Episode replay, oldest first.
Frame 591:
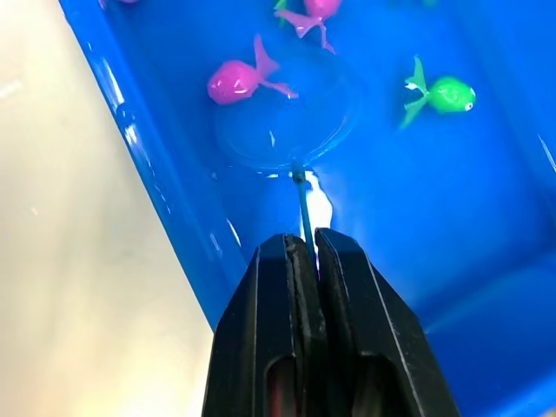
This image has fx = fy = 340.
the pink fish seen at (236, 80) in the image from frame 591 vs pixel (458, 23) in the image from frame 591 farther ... pixel (458, 23) in the image from frame 591
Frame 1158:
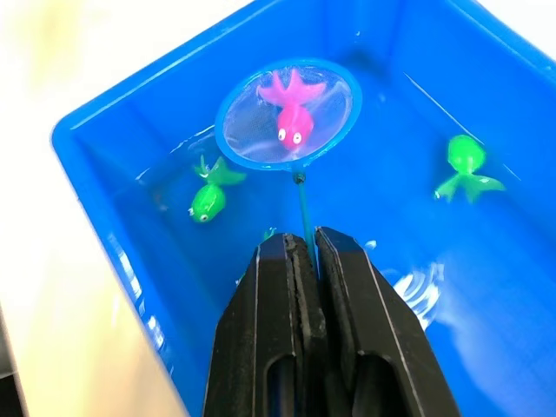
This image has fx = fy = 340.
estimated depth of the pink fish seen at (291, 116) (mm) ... 157
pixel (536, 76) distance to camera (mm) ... 143
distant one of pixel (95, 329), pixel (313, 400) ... pixel (95, 329)
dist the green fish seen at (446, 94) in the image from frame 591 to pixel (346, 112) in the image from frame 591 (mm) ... 50
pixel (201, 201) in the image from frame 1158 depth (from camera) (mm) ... 196
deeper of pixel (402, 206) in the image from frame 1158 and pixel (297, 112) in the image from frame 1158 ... pixel (402, 206) in the image from frame 1158
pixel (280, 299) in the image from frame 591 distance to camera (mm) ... 64
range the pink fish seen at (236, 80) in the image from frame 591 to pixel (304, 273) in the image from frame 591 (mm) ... 105
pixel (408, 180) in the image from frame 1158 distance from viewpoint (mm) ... 192
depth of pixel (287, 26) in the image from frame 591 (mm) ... 164
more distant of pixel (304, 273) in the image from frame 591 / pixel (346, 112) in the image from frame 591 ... pixel (346, 112) in the image from frame 591
